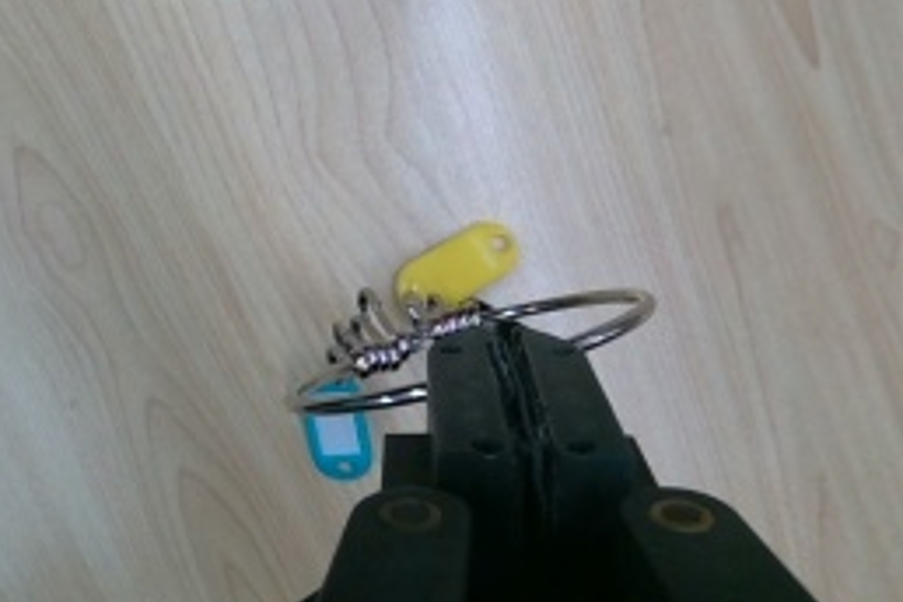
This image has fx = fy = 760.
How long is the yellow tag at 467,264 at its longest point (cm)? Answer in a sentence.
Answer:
It's 4.4 centimeters long.
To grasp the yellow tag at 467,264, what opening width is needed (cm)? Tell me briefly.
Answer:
Roughly 2.3 centimeters.
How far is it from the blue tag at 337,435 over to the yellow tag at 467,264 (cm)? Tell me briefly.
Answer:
Around 7.7 centimeters, point to point.
